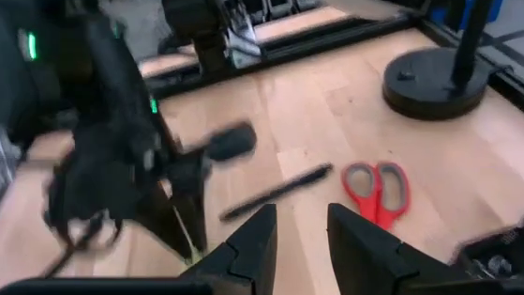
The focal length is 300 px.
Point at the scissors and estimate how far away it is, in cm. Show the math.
Position in the image: (370, 199)
Edges: (363, 162), (397, 217)
Size in pixels = √((397 - 363)² + (217 - 162)²) = 65 px
Actual size ≈ 7.0 cm
Distance from the camera = focal length × actual size / size in pixels = 300 × 7.0 / 65 = 32.3 cm
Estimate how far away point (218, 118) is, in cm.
47.8
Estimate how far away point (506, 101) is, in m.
0.375
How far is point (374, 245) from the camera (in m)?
0.071
